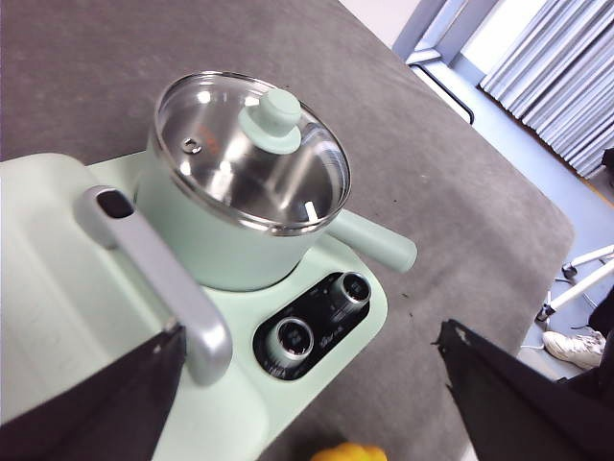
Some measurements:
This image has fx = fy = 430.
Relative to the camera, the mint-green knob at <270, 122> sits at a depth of 30.5 centimeters.
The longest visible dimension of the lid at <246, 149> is 15.1 centimeters.
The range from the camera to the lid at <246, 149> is 30.7 centimeters.
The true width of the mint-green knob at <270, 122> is 4.2 centimeters.
